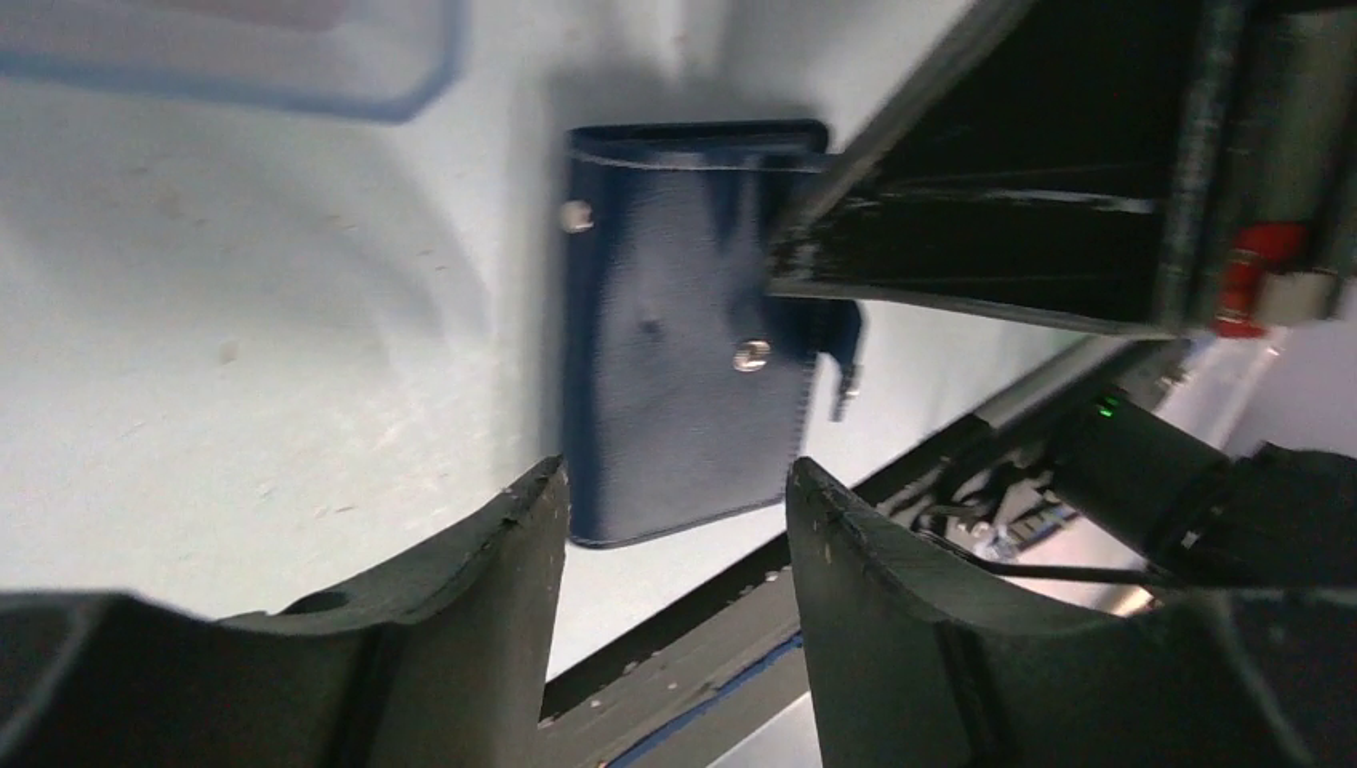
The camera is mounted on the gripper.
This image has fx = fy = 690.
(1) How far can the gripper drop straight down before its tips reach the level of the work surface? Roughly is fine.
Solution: 41 mm.
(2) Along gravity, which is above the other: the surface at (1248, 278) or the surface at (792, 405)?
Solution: The surface at (1248, 278).
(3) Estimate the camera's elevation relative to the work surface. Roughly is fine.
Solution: 134 mm.
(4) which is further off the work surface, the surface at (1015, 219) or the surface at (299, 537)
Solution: The surface at (1015, 219).
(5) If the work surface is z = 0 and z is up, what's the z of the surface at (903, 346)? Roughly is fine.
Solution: 0 mm.
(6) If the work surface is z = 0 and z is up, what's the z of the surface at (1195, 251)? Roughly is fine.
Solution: 93 mm.
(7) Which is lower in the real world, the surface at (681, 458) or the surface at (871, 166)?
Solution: The surface at (681, 458).
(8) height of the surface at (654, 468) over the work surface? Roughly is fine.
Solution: 16 mm.
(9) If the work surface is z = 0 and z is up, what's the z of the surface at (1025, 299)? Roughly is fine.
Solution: 72 mm.
